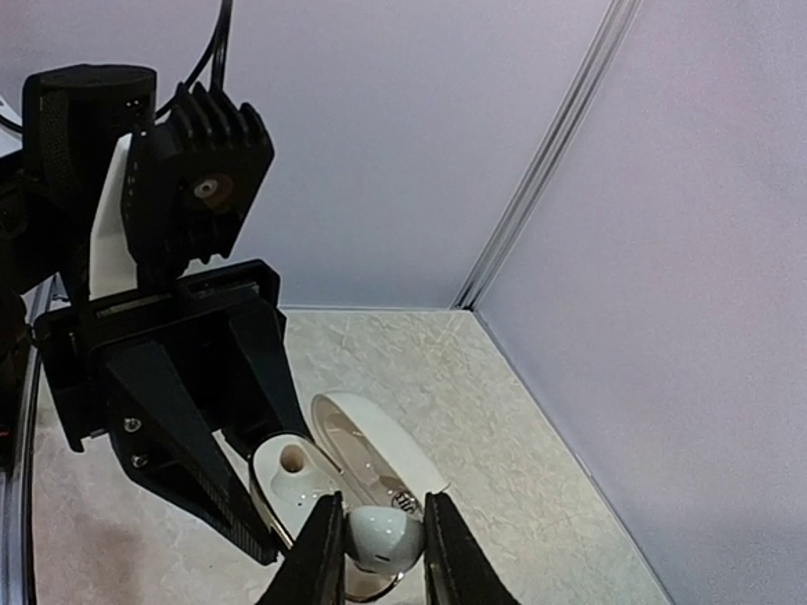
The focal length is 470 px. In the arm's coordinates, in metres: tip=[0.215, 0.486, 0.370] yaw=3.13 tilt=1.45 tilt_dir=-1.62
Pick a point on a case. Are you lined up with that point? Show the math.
Case: pixel (287, 483)
Where the gripper would land, going straight down: (382, 514)
Error right in the image ≈ -0.020 m
Error up in the image ≈ 0.013 m
Image right, in the arm's axes = (cos(yaw), sin(yaw)) = (cos(3.13), sin(3.13)) = (-1.000, 0.012)
Image up, in the arm's axes = (-sin(yaw), cos(yaw)) = (-0.012, -1.000)
Move = error right × image right + error up × image up = -0.020 × (-1.000, 0.012) + 0.013 × (-0.012, -1.000) = (0.020, -0.013) m
New position = tip + move = (0.215, 0.486) + (0.020, -0.013) = (0.235, 0.473) m
Length of the move = √(0.020² + (-0.013)²) = 0.024 m
Lined up (within 0.02 m)? 0.024 ≥ 0.02, so no
